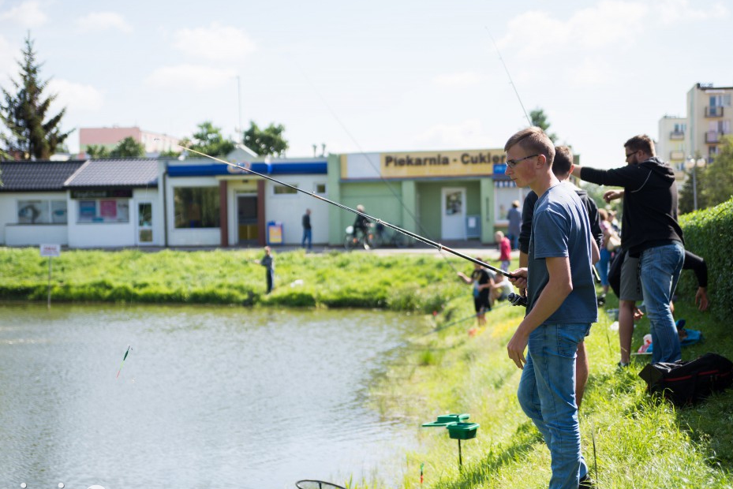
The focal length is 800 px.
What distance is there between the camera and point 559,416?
12.6 feet

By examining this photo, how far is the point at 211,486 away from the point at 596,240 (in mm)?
4136

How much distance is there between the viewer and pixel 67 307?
22434 mm

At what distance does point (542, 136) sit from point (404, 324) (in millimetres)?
14895

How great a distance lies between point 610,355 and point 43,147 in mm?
60777

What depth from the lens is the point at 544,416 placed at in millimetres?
3935

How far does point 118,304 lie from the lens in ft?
76.4

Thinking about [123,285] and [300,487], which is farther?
[123,285]

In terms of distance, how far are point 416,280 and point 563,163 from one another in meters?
18.1

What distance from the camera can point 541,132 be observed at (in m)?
4.04

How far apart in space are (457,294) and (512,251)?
7.24 metres

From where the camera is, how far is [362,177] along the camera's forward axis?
107 ft

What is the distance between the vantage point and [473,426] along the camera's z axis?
5.57 m

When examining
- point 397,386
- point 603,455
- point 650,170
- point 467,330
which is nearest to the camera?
point 603,455

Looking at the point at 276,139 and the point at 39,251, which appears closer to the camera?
the point at 39,251

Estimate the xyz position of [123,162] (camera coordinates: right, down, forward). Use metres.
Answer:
(-11.25, -3.78, 37.26)

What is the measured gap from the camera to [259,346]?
1525 centimetres

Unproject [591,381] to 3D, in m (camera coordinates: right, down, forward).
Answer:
(1.82, 1.11, 6.44)

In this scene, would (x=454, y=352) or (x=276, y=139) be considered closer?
(x=454, y=352)

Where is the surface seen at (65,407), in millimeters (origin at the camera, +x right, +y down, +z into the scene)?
(-3913, 2116, 10441)

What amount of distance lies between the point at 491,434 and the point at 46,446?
4.85 meters

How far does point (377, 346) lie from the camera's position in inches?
597

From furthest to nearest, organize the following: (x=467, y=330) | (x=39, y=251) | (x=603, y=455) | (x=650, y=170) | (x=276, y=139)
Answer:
1. (x=276, y=139)
2. (x=39, y=251)
3. (x=467, y=330)
4. (x=650, y=170)
5. (x=603, y=455)
